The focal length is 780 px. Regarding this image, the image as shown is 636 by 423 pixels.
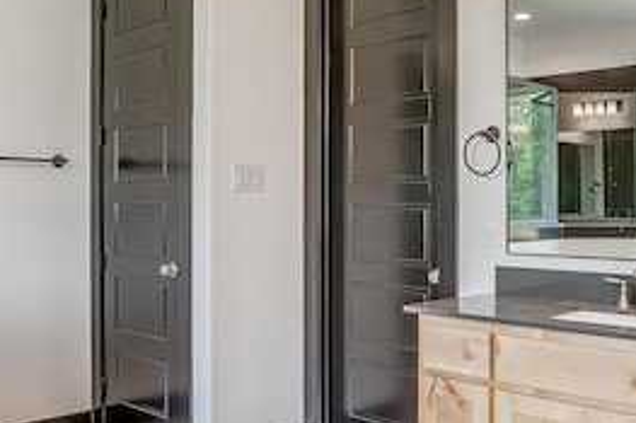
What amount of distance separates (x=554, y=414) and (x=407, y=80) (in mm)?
1705

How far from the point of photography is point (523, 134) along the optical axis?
2871 mm

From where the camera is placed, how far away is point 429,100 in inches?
129

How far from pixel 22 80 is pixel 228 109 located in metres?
1.17

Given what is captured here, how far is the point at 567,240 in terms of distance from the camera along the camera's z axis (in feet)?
9.00

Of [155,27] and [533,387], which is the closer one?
[533,387]

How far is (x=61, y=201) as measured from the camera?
13.4 feet

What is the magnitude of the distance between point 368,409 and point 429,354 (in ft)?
3.89

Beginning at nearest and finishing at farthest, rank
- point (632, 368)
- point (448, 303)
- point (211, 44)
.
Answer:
point (632, 368), point (448, 303), point (211, 44)

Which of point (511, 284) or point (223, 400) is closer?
point (511, 284)

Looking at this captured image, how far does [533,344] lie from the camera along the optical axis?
220cm

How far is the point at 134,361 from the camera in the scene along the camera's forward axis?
155 inches

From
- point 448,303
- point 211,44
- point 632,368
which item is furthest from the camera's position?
point 211,44

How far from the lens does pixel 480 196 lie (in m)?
3.02

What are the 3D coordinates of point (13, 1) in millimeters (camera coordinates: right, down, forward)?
(-1465, -1019, 3883)

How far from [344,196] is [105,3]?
1.64 metres

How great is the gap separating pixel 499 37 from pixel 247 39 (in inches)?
45.6

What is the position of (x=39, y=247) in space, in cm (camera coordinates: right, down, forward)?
(-137, 18, 398)

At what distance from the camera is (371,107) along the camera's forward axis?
356cm

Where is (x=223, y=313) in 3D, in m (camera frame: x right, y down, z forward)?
(-0.40, 0.44, 3.43)

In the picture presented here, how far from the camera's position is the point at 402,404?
135 inches

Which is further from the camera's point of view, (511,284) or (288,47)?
(288,47)

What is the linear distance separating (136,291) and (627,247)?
237cm
